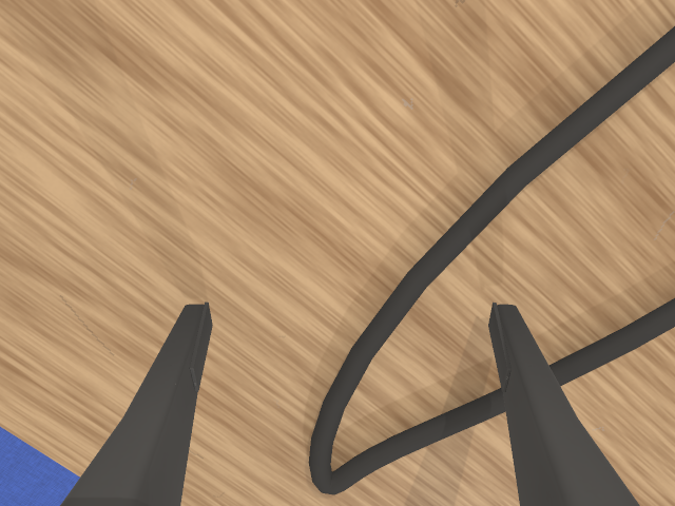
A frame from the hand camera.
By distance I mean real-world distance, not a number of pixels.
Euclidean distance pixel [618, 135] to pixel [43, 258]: 11.6 centimetres
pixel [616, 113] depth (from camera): 12.8 centimetres
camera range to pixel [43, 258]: 13.9 centimetres
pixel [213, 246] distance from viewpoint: 13.8 centimetres
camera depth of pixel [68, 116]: 12.8 centimetres
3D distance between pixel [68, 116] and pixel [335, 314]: 6.5 centimetres
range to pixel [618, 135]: 13.0 centimetres
